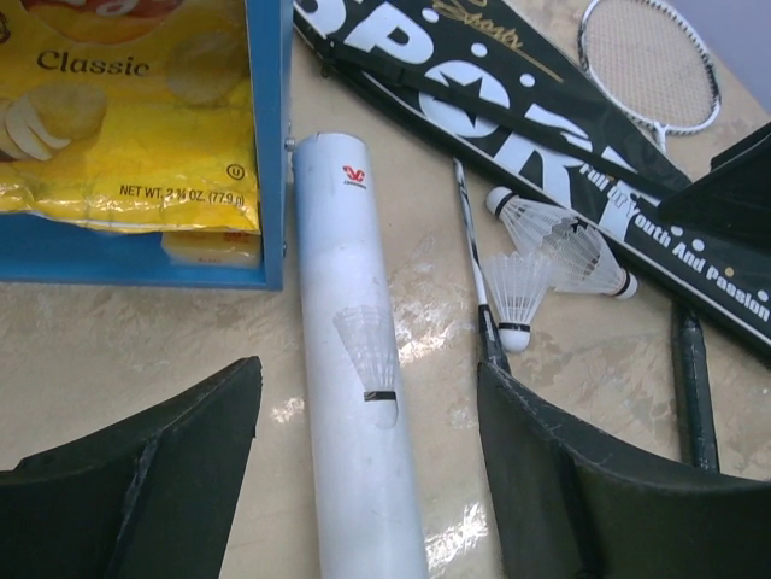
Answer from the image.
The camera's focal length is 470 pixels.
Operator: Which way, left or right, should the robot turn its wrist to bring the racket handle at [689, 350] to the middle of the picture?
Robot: right
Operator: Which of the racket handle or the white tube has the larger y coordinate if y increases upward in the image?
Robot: the racket handle
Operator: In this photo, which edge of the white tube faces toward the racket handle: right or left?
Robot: right
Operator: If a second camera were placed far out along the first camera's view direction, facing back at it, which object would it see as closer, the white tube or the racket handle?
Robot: the racket handle
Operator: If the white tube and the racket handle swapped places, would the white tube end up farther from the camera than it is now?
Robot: yes
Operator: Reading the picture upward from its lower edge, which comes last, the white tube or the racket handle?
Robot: the racket handle
